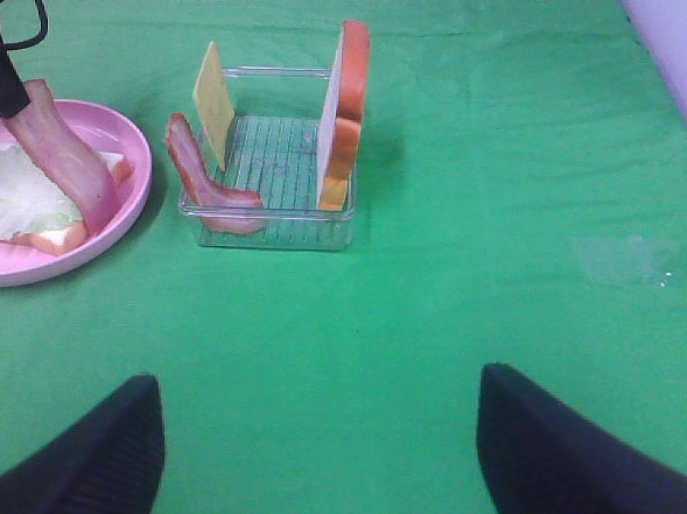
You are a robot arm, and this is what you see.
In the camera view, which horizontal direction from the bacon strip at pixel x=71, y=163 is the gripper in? right
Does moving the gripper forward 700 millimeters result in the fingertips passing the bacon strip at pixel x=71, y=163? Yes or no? yes
